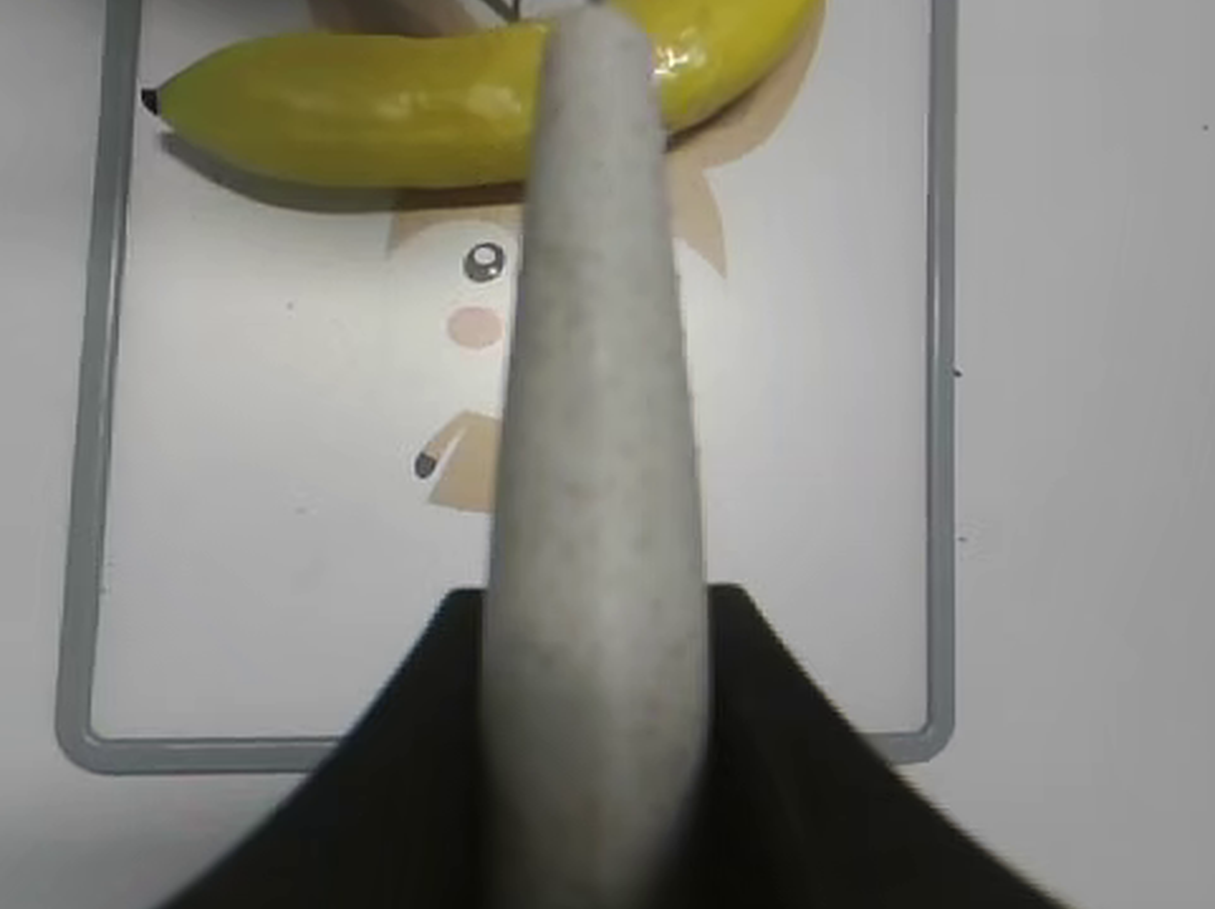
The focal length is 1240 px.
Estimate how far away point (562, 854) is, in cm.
8.7
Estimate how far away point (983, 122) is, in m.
0.34
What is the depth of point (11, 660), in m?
0.29
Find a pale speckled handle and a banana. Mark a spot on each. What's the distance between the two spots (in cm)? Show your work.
Pale speckled handle: at (597, 677), depth ≈ 8.8 cm
Banana: at (317, 109), depth ≈ 28.3 cm
Difference in the image plane ≈ 11.2 cm
Depth difference = 28.3 - 8.8 = 19.5 cm
Distance = √(difference in the image plane² + depth difference²) = √(11.2² + 19.5²) = 22.5 cm
